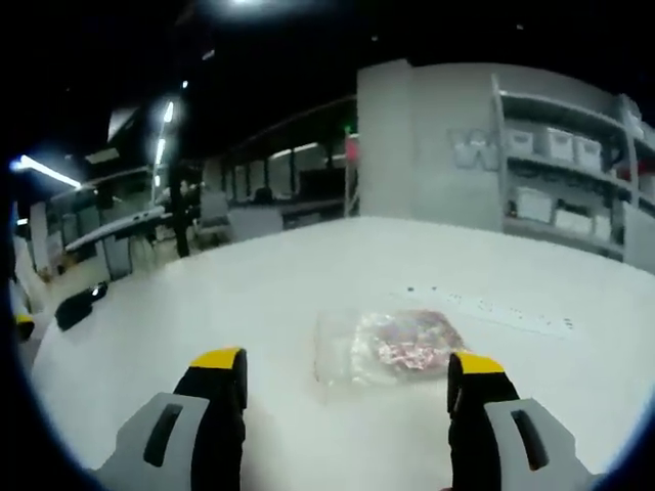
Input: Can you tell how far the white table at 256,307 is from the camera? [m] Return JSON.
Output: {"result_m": 0.246}
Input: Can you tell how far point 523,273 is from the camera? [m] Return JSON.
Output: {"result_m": 0.311}
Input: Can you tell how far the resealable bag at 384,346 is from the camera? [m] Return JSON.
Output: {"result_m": 0.163}
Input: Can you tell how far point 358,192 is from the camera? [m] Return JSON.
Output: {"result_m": 2.668}
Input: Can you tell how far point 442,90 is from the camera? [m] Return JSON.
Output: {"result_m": 1.862}
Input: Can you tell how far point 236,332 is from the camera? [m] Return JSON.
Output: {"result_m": 0.195}
